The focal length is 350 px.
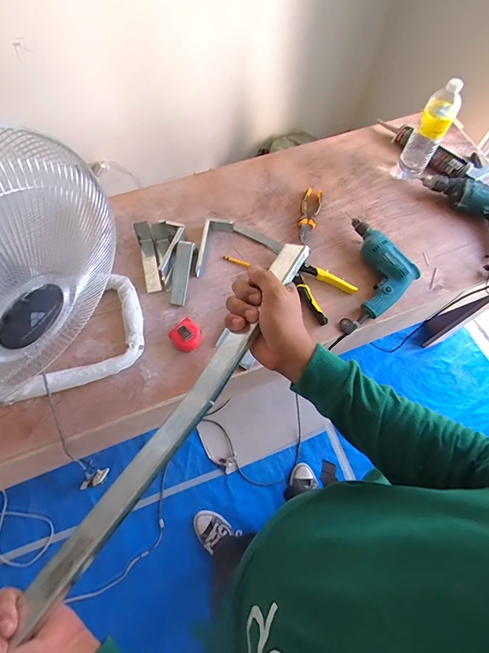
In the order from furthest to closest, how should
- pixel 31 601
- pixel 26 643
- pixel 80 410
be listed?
pixel 80 410, pixel 31 601, pixel 26 643

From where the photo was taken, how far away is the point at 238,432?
1.39 metres

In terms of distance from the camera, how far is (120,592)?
1.16 m

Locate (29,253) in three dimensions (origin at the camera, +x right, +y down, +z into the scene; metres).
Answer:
(-0.315, -0.107, 0.517)

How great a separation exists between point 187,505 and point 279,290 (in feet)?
3.82

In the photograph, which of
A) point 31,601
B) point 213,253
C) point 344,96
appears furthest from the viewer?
point 344,96

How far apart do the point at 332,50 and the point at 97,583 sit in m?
2.38

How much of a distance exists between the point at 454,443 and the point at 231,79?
164.8 centimetres

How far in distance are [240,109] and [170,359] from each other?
1.34 m

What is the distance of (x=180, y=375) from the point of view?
0.77m

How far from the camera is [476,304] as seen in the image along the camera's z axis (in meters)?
1.18

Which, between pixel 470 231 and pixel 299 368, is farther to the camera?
pixel 470 231

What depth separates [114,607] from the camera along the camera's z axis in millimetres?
1136

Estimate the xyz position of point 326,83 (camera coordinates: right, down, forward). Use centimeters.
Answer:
(40.9, -121.4, 175.9)

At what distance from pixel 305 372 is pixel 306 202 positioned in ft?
2.18

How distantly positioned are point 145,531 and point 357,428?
45.06 inches

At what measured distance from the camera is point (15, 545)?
1221mm

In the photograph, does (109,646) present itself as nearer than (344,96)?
Yes

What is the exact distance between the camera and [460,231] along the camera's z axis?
91.0 centimetres

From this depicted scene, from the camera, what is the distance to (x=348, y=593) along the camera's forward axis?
11.07 inches

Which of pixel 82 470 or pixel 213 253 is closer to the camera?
pixel 213 253

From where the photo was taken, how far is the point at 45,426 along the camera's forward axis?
73.5 centimetres

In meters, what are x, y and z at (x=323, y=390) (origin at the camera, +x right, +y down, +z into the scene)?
(0.092, 0.075, 0.410)
